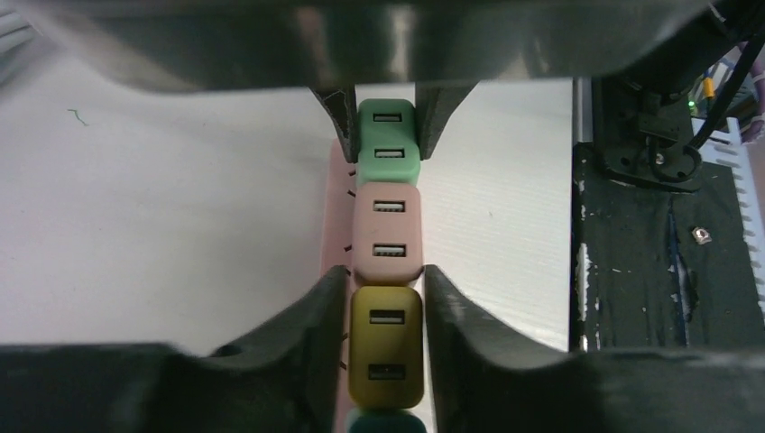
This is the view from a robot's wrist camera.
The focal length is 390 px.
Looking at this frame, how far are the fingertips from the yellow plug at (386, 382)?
4.7 centimeters
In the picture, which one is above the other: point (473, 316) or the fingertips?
the fingertips
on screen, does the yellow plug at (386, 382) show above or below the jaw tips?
below
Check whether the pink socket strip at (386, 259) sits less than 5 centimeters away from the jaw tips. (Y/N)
Y
